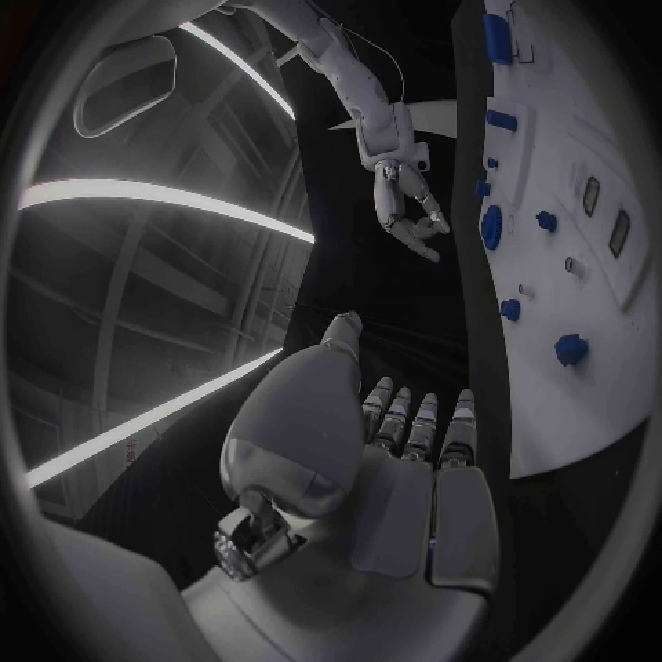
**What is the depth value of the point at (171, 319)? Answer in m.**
1.60

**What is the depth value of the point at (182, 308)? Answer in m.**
1.69

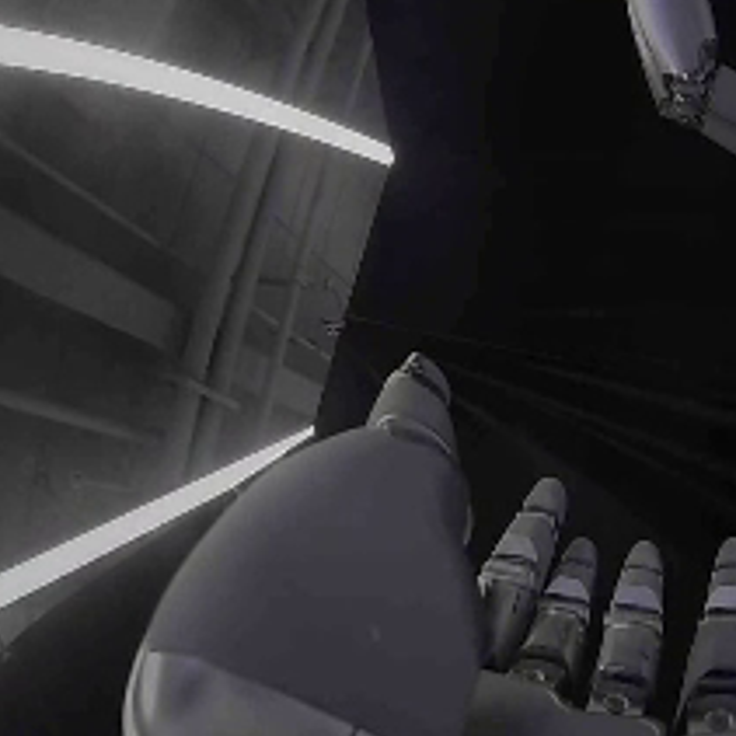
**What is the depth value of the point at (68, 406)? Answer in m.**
2.01

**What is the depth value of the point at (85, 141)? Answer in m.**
1.88

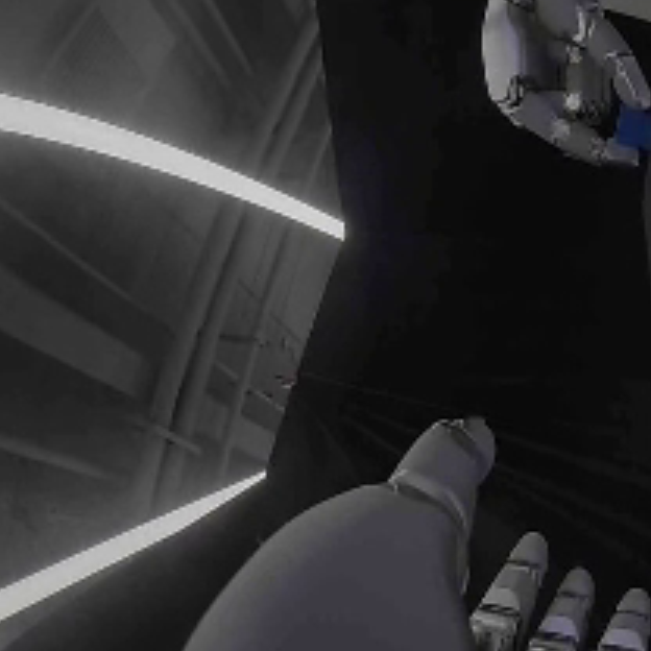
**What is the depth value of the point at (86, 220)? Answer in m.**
2.07

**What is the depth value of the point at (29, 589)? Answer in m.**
1.23

